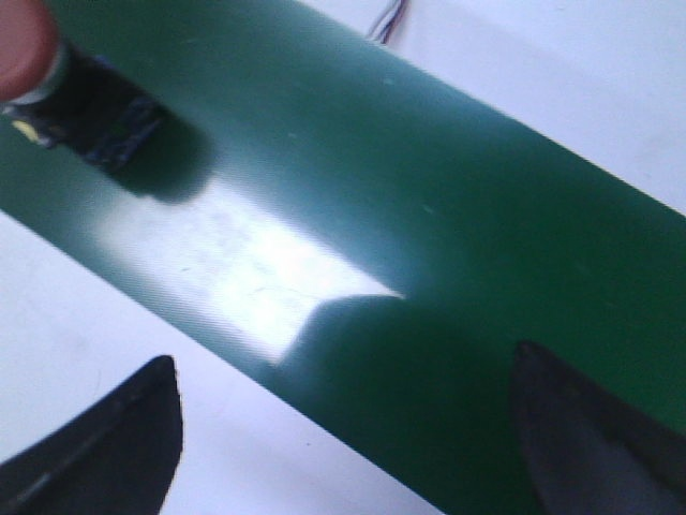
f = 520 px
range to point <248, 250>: 0.209 metres.
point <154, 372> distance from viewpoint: 0.103 metres.
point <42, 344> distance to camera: 0.277 metres.
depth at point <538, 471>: 0.104 metres.
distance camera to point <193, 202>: 0.212 metres.
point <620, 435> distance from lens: 0.077 metres.
